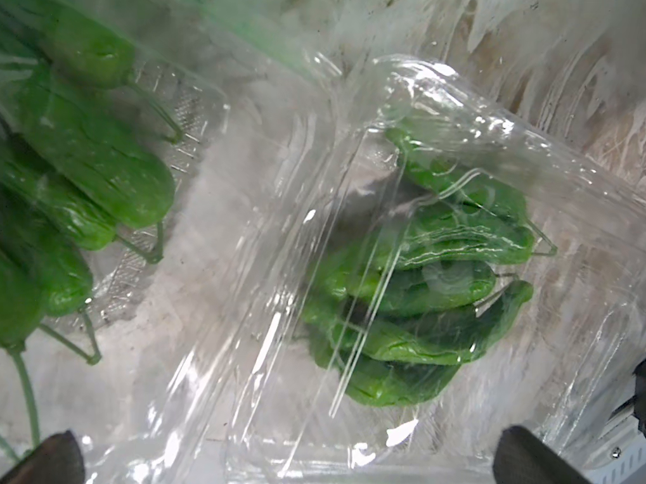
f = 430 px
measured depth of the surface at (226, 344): 187 mm
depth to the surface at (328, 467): 240 mm
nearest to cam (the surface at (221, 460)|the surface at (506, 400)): the surface at (221, 460)
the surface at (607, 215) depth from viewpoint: 278 mm
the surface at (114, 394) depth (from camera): 171 mm
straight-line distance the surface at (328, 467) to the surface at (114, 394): 124 mm
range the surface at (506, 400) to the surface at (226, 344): 198 mm
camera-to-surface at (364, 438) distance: 245 mm
